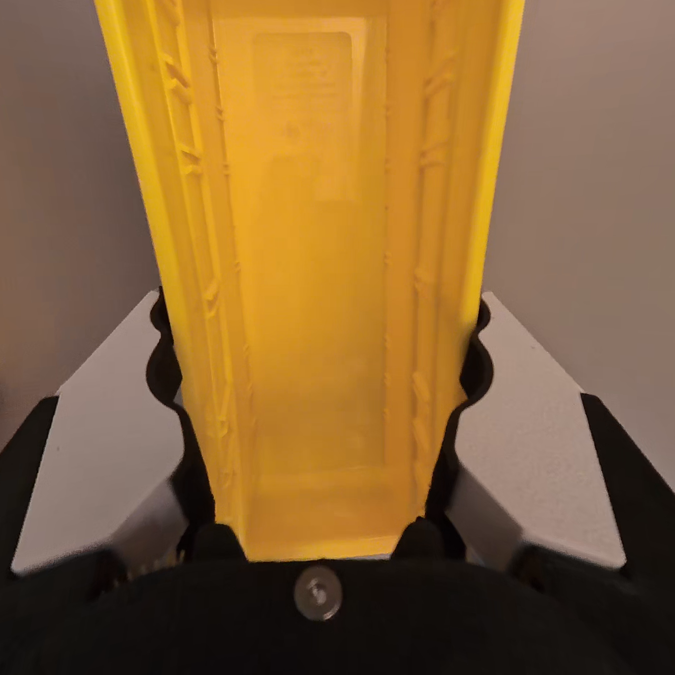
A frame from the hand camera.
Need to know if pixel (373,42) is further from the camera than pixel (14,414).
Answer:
no
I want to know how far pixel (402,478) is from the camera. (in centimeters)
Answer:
approximately 21.0 cm
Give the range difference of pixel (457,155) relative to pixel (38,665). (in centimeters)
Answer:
approximately 6.9 cm
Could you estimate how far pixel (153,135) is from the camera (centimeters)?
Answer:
approximately 9.7 cm
